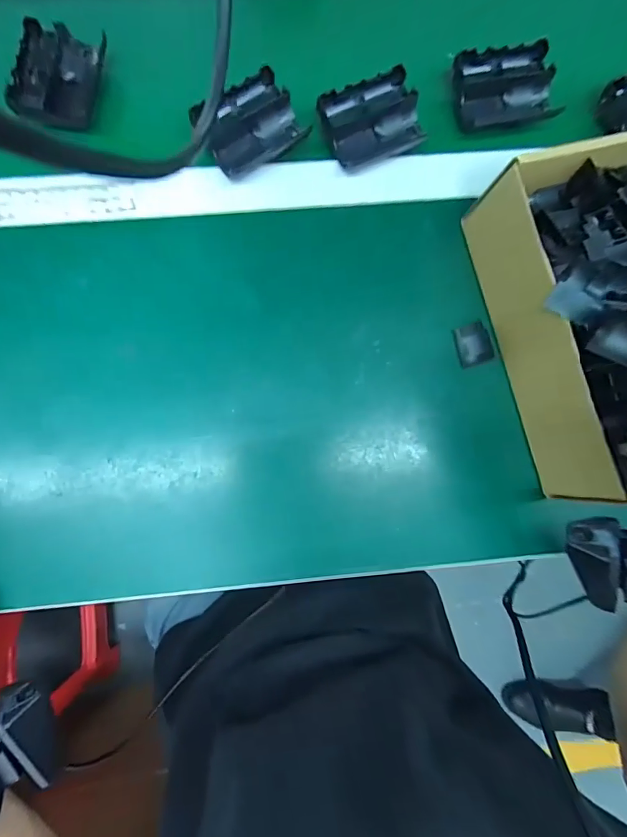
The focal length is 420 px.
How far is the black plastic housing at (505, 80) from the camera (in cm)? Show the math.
Edges: (451, 90), (555, 74)
True size: about 9.0 cm
Apparent size = sqrt((555 - 451)^2 + (90 - 74)^2) = 105 px
Depth = focal length * true size / apparent size = 420 * 9.0 / 105 = 36.0 cm
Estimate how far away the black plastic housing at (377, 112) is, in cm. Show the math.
Edges: (323, 132), (418, 96)
True size: about 8.6 cm
Apparent size = sqrt((418 - 323)^2 + (132 - 96)^2) = 102 px
Depth = focal length * true size / apparent size = 420 * 8.6 / 102 = 35.4 cm
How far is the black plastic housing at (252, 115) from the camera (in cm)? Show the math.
Edges: (209, 151), (290, 98)
True size: about 8.1 cm
Apparent size = sqrt((290 - 209)^2 + (151 - 98)^2) = 97 px
Depth = focal length * true size / apparent size = 420 * 8.1 / 97 = 35.1 cm
